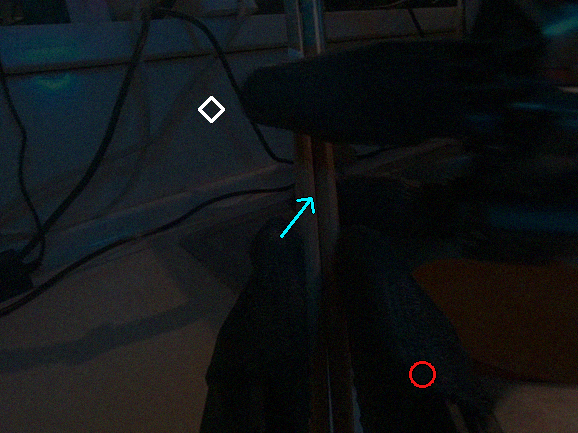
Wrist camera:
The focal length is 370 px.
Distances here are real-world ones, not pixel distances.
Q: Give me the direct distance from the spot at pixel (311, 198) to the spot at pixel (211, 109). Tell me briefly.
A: Roughly 38.8 cm.
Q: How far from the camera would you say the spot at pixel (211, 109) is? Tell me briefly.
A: Approximately 45.4 cm.
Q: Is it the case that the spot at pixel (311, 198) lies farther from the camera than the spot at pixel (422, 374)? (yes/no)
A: Yes.
